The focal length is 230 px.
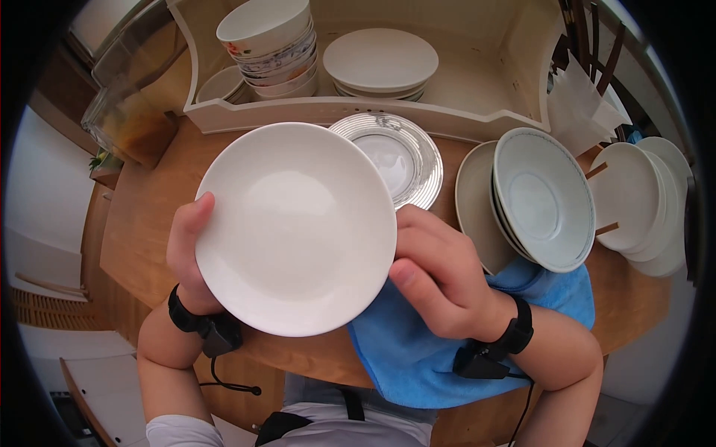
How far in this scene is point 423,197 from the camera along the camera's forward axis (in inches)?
9.31

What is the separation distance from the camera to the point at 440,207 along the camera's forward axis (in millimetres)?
273

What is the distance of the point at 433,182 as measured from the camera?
0.241 metres

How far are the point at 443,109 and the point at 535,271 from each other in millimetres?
226

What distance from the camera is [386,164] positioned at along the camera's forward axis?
0.821ft

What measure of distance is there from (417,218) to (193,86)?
403mm

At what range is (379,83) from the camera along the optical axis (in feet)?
0.759

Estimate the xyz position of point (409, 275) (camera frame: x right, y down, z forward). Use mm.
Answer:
(36, 31, 146)

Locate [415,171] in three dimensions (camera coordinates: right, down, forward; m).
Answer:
(0.068, -0.064, 0.245)

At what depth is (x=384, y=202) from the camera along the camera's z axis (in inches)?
5.72

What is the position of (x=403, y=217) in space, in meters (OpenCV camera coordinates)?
(0.036, -0.008, 0.168)

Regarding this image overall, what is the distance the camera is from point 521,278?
203 mm

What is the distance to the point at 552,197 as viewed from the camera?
21.0cm

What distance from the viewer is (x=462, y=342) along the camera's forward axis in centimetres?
21.1
